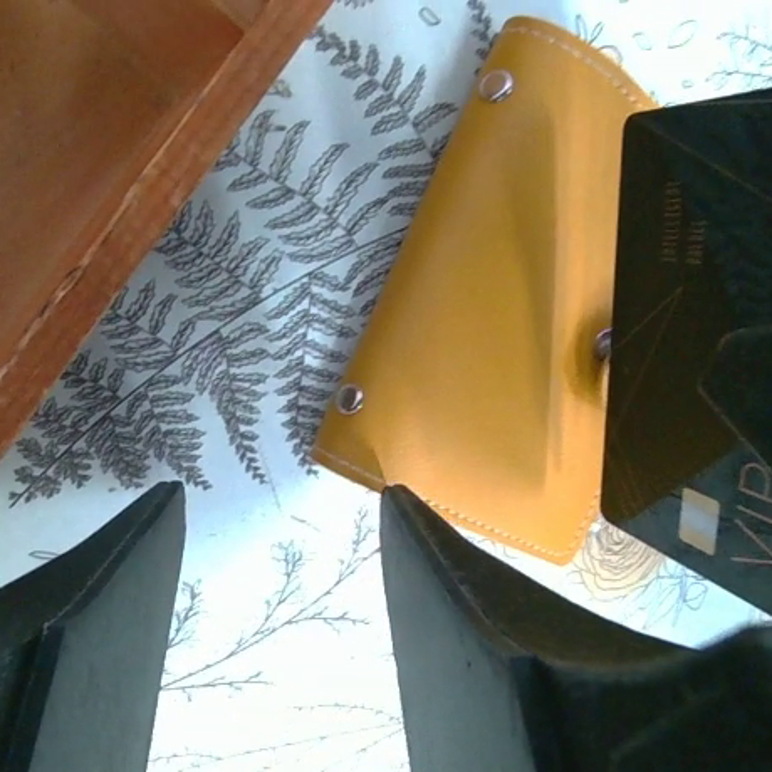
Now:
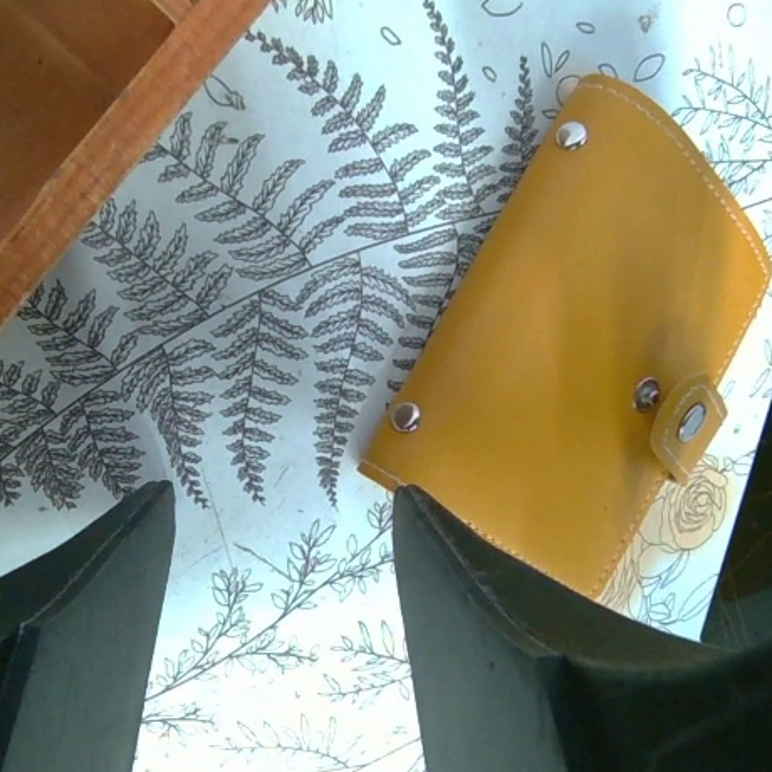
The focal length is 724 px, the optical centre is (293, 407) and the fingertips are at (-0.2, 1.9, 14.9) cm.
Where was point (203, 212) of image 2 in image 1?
[254, 199]
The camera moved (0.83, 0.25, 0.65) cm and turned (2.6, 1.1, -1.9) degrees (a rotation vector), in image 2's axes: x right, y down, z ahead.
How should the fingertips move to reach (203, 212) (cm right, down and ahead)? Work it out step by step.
In image 1: (254, 199)
Lens distortion: small
Corrected for the turn = (254, 199) rotated by (-2.6, -1.1, 1.9) degrees = (247, 233)
Disparity in x = 247 - 203 = 44 px
Pixels from centre = 247 - 293 = -46 px
Depth = (focal length * move right - pixels from centre * move ahead) / disparity = (724 * 0.83 - (-46) * 0.65) / 44 = (600.92 - (-29.9)) / 44 = 630.82 / 44 = 14.3 cm
Right of the camera = (x - centre x) * depth / focal length = (203 - 293) * 14.3 / 724 = -1.8 cm
Down from the camera = (y - centre y) * depth / focal length = (212 - 407) * 14.3 / 724 = -3.9 cm
From the fingertips = (right, down, depth) - fingertips = (-1.8, -3.9, 14.3) - (-0.2, 1.9, 14.9) = (-1.6, -5.8, -0.6) cm
Between the fingers? no
